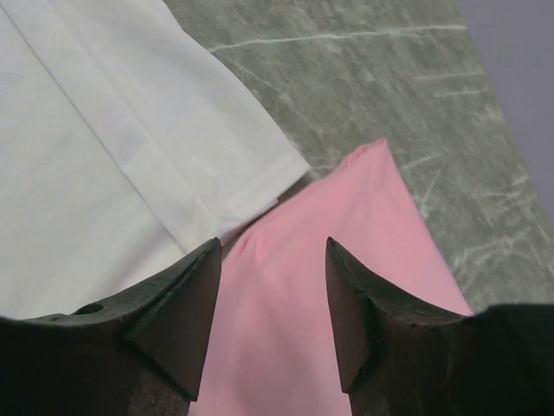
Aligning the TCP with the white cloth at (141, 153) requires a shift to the left.
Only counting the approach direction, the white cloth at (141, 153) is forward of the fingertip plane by 7.2 cm.
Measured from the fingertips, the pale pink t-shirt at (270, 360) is 8.4 cm away.
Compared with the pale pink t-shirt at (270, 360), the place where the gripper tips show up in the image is higher.
